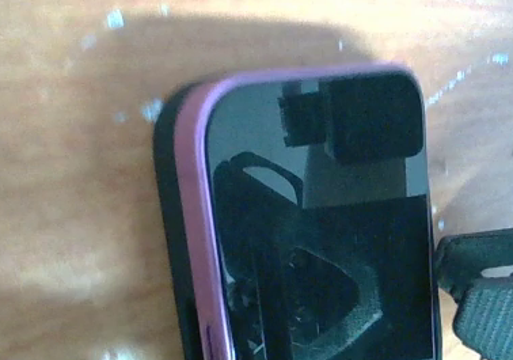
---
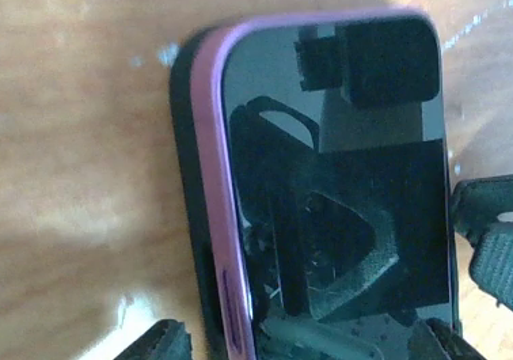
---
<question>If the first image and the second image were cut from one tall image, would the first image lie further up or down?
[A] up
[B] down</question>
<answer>A</answer>
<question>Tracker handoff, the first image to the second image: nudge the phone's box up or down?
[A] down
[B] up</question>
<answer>B</answer>
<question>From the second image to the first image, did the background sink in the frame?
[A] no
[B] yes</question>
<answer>B</answer>
